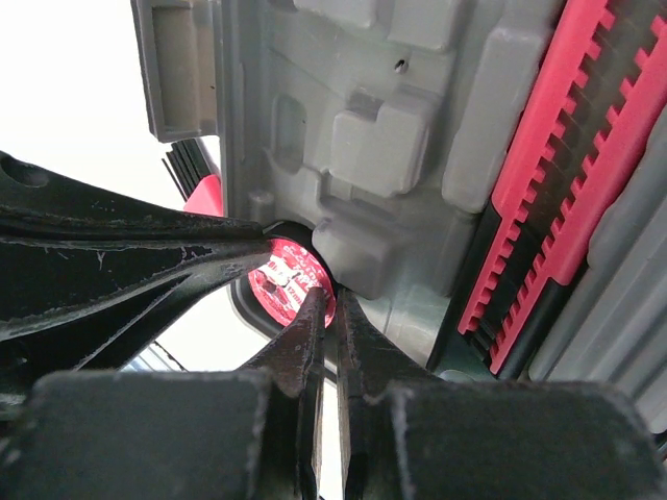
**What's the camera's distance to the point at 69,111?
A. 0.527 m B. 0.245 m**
B. 0.245 m

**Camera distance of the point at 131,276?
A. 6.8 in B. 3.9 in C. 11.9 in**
B. 3.9 in

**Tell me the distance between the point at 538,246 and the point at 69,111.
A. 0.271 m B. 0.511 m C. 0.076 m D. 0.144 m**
A. 0.271 m

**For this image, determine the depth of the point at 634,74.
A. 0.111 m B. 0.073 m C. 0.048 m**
B. 0.073 m

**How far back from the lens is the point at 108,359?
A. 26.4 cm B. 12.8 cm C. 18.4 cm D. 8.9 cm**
B. 12.8 cm

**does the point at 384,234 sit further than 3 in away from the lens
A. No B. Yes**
B. Yes

